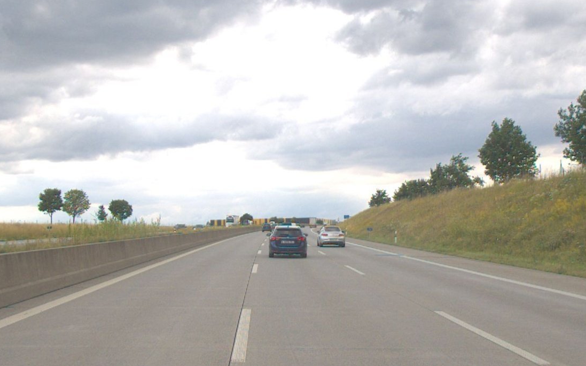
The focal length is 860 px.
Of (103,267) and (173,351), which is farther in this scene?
(103,267)

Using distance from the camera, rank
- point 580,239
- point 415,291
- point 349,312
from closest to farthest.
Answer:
1. point 349,312
2. point 415,291
3. point 580,239

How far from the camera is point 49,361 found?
945 centimetres

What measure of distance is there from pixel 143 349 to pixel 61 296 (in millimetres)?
8351

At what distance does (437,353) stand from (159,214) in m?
32.3

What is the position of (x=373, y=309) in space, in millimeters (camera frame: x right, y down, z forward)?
(1457, 2189, 15511)

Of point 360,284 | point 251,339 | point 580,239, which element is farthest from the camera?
point 580,239

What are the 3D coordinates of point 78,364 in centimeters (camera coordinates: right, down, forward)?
(-231, 187, 923)

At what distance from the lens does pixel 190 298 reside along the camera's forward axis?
688 inches

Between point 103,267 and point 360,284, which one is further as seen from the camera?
point 103,267

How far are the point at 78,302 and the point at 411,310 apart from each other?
638cm

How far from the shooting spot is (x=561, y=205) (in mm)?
50894

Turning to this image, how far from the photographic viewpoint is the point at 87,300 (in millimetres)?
16935

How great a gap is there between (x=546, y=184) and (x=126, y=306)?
47.7m

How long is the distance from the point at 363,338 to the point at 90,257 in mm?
13951

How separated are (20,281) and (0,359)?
7.31 m

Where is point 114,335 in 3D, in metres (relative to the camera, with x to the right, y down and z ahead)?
(-2.44, 1.99, 11.73)

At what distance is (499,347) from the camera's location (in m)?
10.7

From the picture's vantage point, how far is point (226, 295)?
1836cm

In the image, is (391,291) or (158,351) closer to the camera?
(158,351)

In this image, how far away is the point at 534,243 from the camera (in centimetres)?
4511

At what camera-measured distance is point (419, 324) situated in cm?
1324

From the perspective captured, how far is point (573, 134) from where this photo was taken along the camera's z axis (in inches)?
2755
